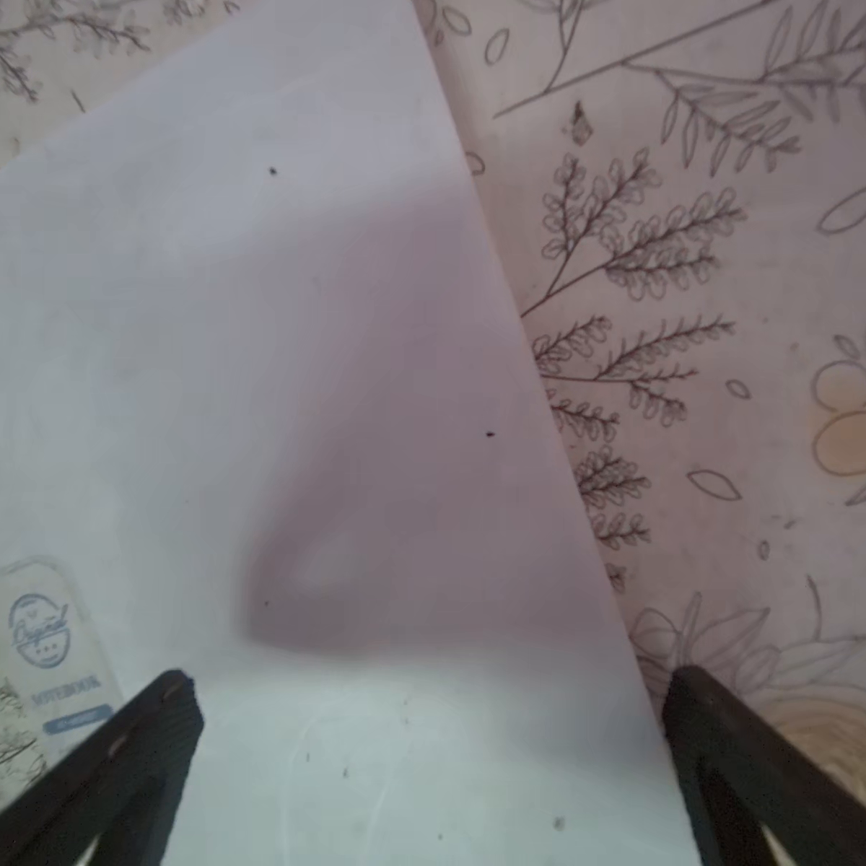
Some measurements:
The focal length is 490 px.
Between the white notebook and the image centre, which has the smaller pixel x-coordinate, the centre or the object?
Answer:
The object.
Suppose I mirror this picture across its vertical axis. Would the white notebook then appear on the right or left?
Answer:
Right.
